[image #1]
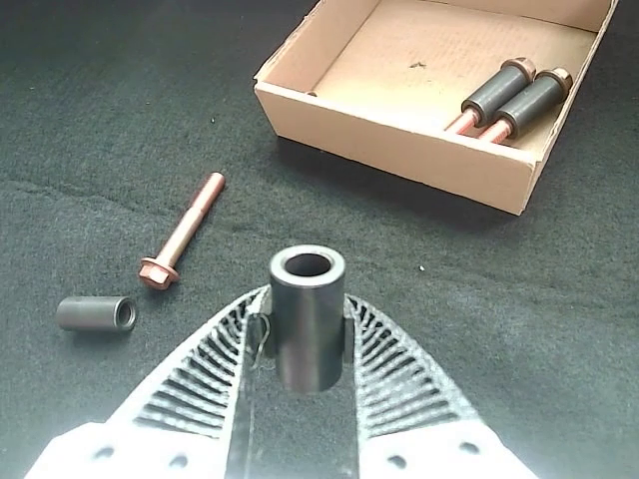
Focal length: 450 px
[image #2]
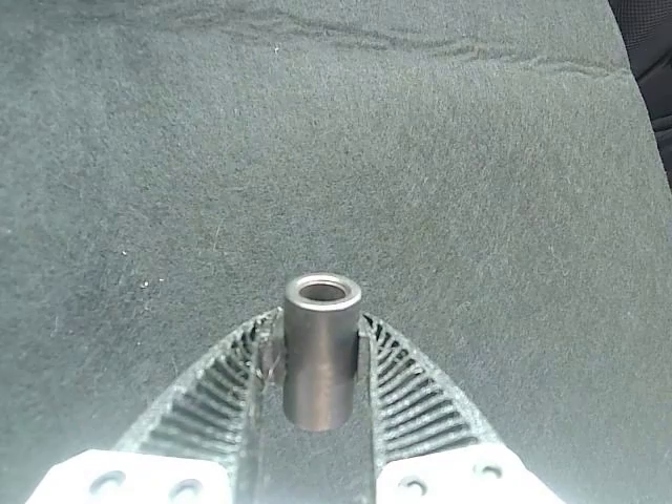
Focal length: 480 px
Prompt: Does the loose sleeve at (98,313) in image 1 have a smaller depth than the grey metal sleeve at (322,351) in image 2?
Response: no

